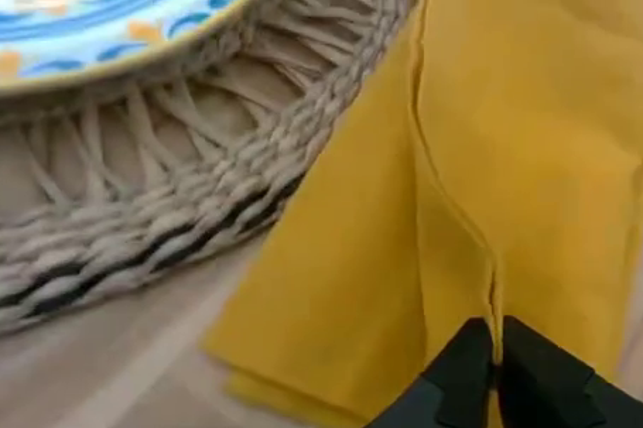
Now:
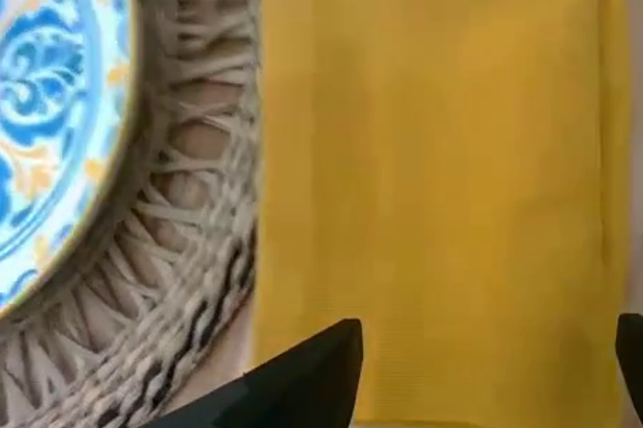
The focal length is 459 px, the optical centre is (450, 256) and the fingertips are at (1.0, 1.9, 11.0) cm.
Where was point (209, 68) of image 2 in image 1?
[306, 33]
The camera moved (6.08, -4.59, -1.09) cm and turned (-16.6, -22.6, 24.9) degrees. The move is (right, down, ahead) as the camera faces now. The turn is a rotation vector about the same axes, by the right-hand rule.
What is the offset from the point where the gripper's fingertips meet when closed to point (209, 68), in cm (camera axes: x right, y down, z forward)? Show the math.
Same point in image 1: (306, 33)
Lens distortion: small
Corrected for the turn = (306, 33) rotated by (16.6, 22.6, -24.9) degrees = (362, -73)
Disparity in x = 362 - 209 = 153 px
Pixels from centre = 362 - 450 = -88 px
Depth = (focal length * move right - pixels from centre * move ahead) / disparity = (459 * 6.08 - (-88) * (-1.09)) / 153 = (2790.72 - 95.92) / 153 = 2694.8 / 153 = 17.6 cm
Right of the camera = (x - centre x) * depth / focal length = (209 - 450) * 17.6 / 459 = -9.2 cm
Down from the camera = (y - centre y) * depth / focal length = (68 - 256) * 17.6 / 459 = -7.2 cm
Offset = (right, down, depth) - fingertips = (-9.2, -7.2, 17.6) - (1.0, 1.9, 11.0) = (-10.2, -9.1, 6.6) cm
Between the fingers? no
